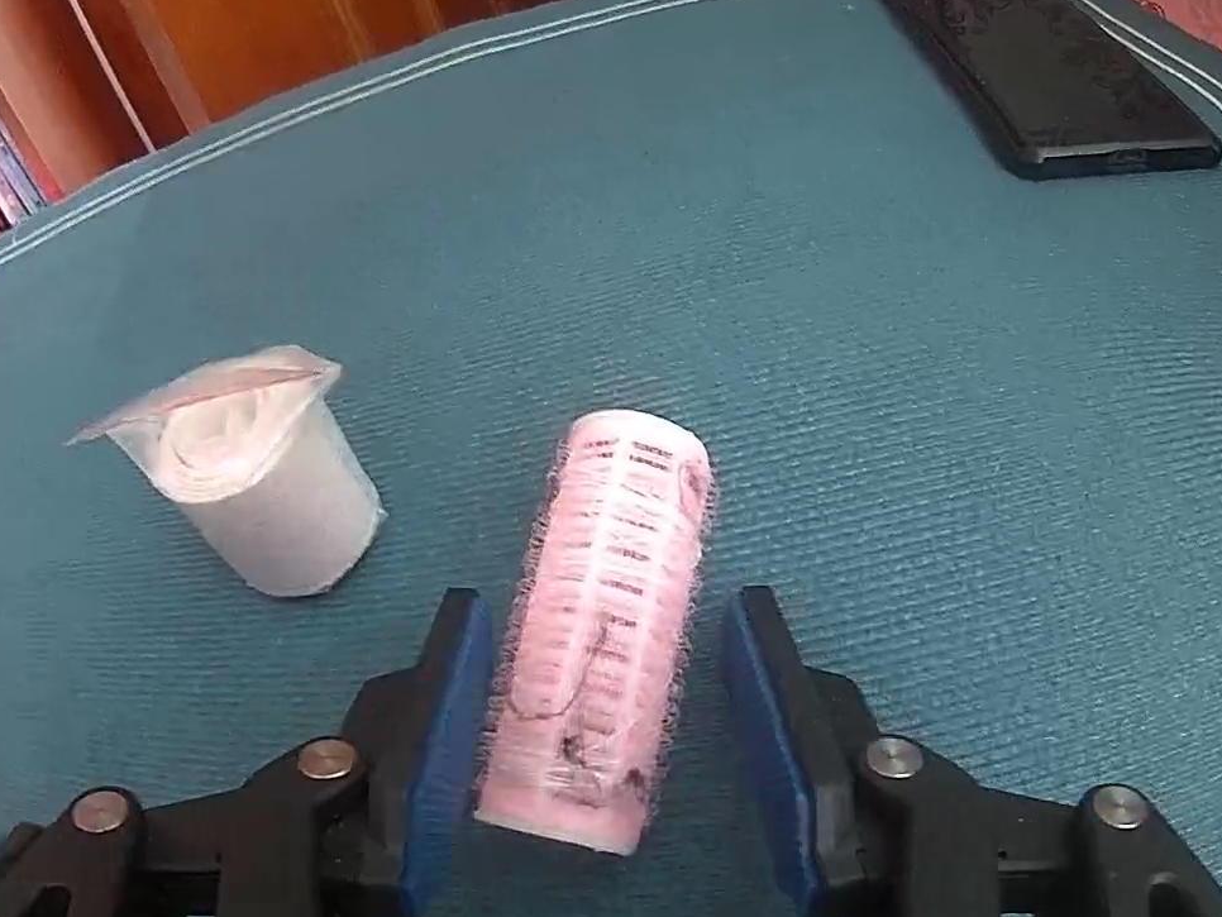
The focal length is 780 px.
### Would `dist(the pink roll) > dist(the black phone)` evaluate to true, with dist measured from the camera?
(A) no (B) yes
A

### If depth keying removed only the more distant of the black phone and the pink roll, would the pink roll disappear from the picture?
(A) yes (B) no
B

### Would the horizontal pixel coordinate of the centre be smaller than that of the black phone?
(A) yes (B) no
A

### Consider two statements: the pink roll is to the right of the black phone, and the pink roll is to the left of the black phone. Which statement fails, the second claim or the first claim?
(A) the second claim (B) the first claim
B

